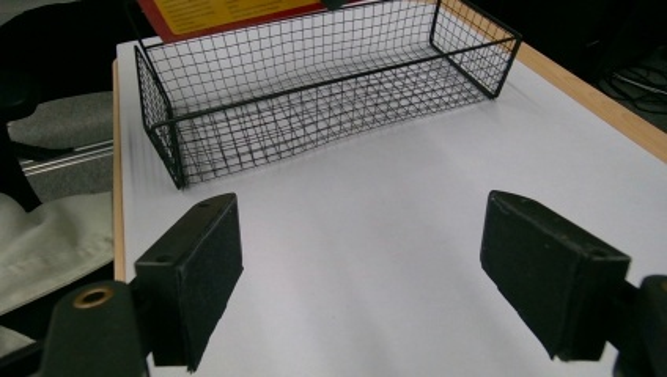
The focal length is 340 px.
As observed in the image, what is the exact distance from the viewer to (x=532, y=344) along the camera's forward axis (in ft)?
0.770

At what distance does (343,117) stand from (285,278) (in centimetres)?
20.0

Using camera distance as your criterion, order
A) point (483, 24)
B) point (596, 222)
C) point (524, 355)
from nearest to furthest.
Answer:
point (524, 355), point (596, 222), point (483, 24)

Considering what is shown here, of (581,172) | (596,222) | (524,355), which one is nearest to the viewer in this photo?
(524,355)

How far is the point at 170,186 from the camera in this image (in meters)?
0.326

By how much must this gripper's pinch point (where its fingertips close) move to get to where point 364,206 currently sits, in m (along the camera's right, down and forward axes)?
(0.019, 0.010, 0.196)

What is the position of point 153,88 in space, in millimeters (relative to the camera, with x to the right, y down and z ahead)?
(-181, -101, 343)

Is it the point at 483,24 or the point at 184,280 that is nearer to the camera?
the point at 184,280

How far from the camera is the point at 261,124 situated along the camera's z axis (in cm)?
37.8

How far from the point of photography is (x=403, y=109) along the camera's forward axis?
0.396 metres

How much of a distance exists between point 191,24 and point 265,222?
166 millimetres

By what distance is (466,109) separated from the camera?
0.395 meters

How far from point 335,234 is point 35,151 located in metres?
1.369

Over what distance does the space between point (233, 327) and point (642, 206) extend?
0.366 m

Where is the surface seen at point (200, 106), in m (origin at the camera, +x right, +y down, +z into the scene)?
(-0.156, -0.097, 0.402)

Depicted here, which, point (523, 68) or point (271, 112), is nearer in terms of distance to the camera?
point (271, 112)

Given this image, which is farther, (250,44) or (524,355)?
(250,44)

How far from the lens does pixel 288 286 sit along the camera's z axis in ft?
0.859

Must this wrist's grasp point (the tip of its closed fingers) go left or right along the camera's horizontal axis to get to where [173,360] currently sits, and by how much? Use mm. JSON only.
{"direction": "left", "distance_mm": 40}

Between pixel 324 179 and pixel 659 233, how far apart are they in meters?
0.293

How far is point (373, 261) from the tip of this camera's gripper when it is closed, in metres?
0.172

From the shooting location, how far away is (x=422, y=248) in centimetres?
28.2

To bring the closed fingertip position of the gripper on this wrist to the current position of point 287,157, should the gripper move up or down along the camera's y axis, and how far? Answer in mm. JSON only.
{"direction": "up", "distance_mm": 37}

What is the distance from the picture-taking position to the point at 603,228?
0.293 m

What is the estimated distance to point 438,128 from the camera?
37.5 centimetres

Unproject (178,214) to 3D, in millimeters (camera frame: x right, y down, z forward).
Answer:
(-138, 23, 305)

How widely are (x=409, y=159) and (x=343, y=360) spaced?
0.652 feet
